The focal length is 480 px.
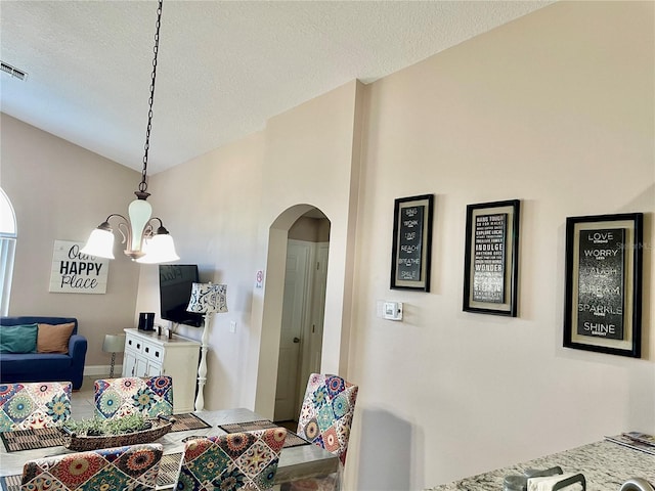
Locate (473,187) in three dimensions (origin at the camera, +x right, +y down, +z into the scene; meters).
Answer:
(0.81, -0.32, 2.64)

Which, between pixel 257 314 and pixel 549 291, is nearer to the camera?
pixel 549 291

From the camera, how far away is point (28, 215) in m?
6.26

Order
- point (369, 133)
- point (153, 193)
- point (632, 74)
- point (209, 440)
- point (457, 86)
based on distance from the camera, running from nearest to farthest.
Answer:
point (209, 440) → point (632, 74) → point (457, 86) → point (369, 133) → point (153, 193)

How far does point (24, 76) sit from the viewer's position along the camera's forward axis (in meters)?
4.52

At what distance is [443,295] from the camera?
2.72 m

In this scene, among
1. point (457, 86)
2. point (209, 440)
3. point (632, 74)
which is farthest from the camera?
point (457, 86)

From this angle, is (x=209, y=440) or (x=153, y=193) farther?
(x=153, y=193)

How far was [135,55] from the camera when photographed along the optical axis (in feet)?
12.0

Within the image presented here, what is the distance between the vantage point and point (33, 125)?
6.25 meters

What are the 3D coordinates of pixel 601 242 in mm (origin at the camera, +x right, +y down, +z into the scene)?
(1185, -11, 2064)

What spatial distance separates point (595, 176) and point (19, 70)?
479 centimetres

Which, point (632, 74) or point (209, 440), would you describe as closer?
point (209, 440)

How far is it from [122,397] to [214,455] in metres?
1.26

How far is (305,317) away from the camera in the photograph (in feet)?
16.9

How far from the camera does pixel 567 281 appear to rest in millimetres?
2168

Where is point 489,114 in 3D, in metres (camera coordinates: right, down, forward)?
(0.88, -0.72, 2.60)

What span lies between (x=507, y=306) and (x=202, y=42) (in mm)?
2581

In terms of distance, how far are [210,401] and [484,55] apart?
4.03 metres

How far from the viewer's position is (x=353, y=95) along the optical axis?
3.37 metres

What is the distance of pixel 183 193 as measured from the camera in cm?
602

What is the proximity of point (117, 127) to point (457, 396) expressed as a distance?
4642 mm

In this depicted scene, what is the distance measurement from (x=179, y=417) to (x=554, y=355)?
1882 millimetres
